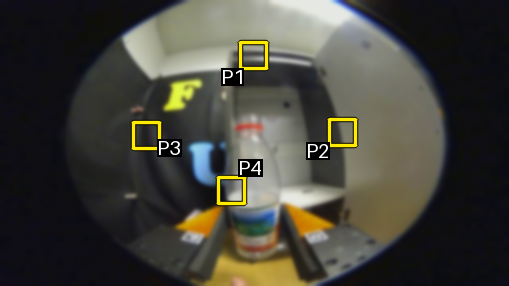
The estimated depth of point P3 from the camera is 0.662m.
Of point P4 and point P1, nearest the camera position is point P4.
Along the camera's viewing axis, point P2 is 0.340m out.
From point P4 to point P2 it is 0.396m.
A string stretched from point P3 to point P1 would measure 0.877m.
